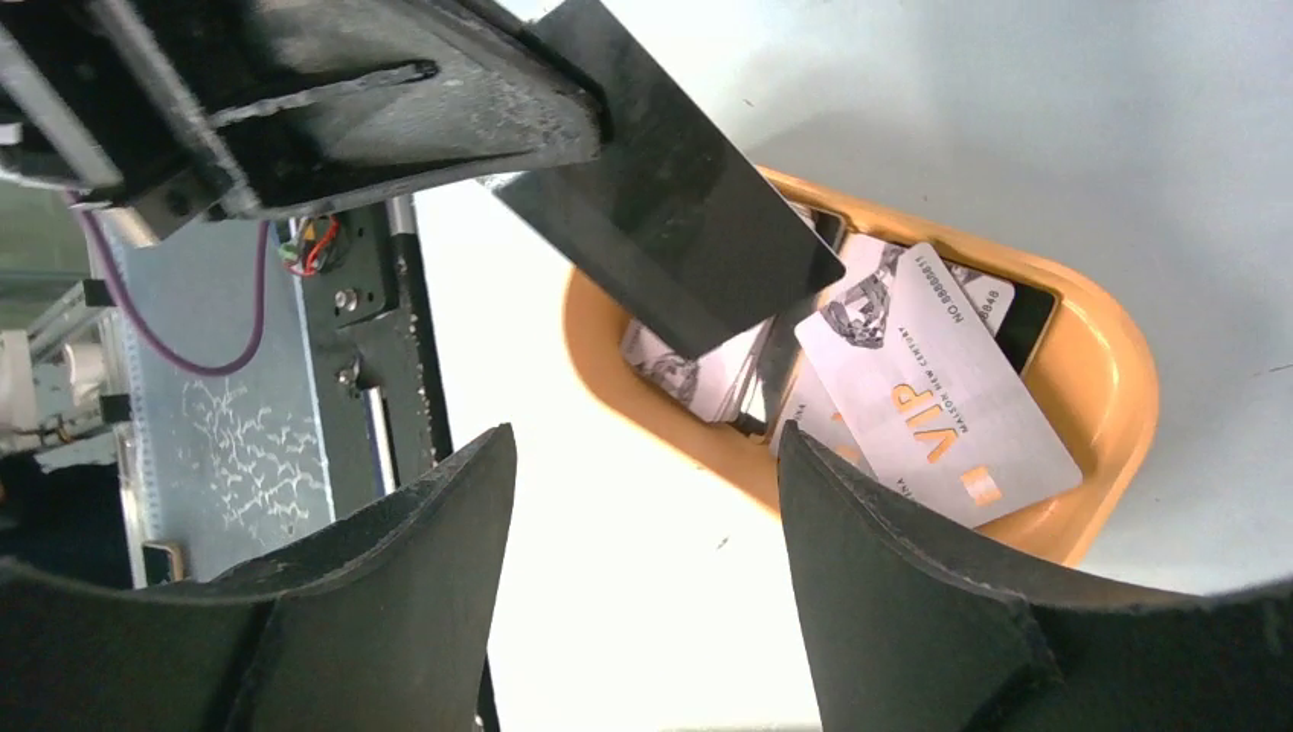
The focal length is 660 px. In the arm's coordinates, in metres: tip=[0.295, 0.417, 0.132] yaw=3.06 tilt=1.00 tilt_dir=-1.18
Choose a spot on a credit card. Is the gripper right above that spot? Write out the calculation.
Credit card: at (949, 427)
Going straight down, the gripper lands at: (814, 404)
Gap right in the picture ≈ 0.046 m
Gap up in the picture ≈ -0.004 m
Picture right, in the arm's axes = (cos(yaw), sin(yaw)) = (cos(3.06), sin(3.06)) = (-0.997, 0.082)
Picture up, in the arm's axes = (-sin(yaw), cos(yaw)) = (-0.082, -0.997)
Move = gap right * picture right + gap up * picture up = 0.046 * (-0.997, 0.082) + (-0.004) * (-0.082, -0.997) = (-0.046, 0.008) m
New position = tip + move = (0.295, 0.417) + (-0.046, 0.008) = (0.249, 0.425) m
Length of the move = sqrt((-0.046)^2 + 0.008^2) = 0.047 m
Lined up (within 0.02 m)? 0.047 >= 0.02, so no
